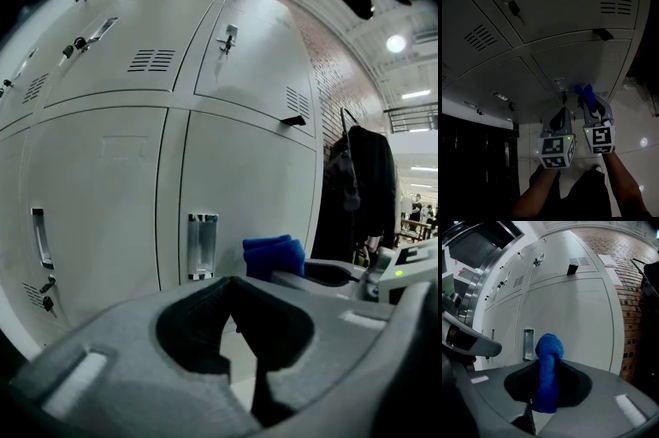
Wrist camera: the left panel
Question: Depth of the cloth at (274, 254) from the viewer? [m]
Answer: 0.146 m

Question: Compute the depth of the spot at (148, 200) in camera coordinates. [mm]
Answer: 163 mm

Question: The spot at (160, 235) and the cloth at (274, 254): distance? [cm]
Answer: 15.4 cm

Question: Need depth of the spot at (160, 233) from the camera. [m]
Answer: 0.175 m

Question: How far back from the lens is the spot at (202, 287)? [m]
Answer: 0.083 m

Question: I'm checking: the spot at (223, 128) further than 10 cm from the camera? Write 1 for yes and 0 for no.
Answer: 1

